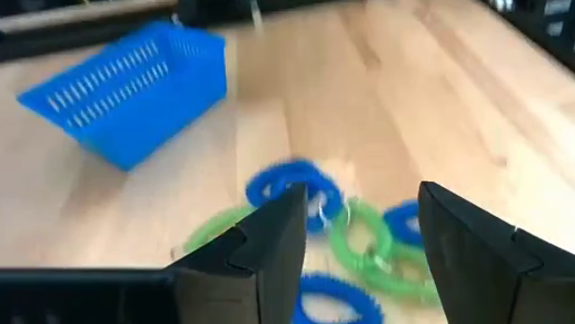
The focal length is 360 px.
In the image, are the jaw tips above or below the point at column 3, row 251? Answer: above
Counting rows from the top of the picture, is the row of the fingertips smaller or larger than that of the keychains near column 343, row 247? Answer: smaller
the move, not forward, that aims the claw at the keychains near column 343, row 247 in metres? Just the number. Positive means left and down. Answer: 0.004, 0.089
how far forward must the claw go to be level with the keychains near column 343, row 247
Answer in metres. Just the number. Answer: 0.094
